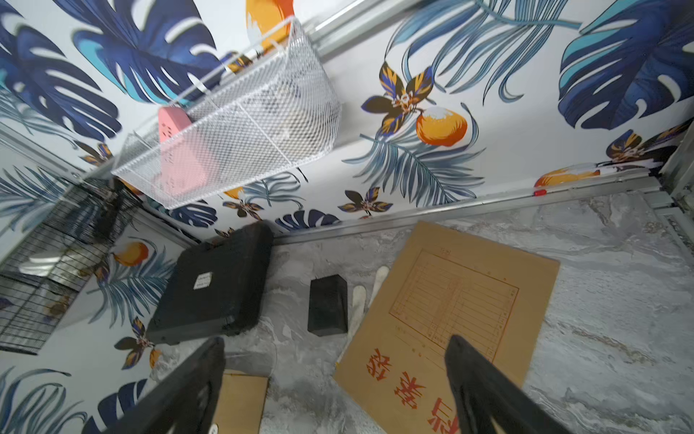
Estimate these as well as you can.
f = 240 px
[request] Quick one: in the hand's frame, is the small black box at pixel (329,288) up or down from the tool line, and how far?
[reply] down 27.5 cm
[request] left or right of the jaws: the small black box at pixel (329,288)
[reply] left
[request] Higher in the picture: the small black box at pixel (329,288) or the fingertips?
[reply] the small black box at pixel (329,288)
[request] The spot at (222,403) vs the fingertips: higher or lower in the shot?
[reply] lower
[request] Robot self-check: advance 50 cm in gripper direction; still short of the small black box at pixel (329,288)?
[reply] nope
